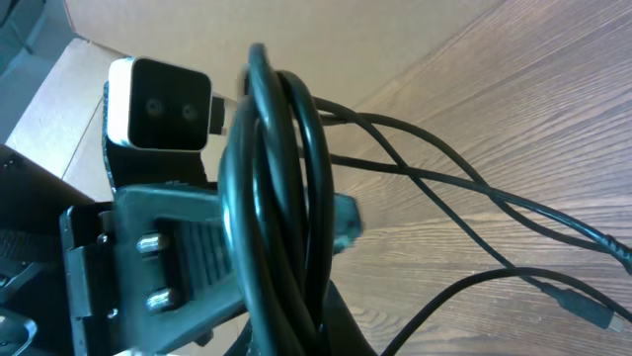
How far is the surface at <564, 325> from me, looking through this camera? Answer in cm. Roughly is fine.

Maybe 34 cm.

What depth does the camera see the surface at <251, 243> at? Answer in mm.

About 57 mm from the camera.

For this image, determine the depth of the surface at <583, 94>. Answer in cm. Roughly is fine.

That's 39 cm.

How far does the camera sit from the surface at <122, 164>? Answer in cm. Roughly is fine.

Somewhere near 16 cm.

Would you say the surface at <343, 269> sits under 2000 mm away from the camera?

Yes.

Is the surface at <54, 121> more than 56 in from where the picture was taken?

No.

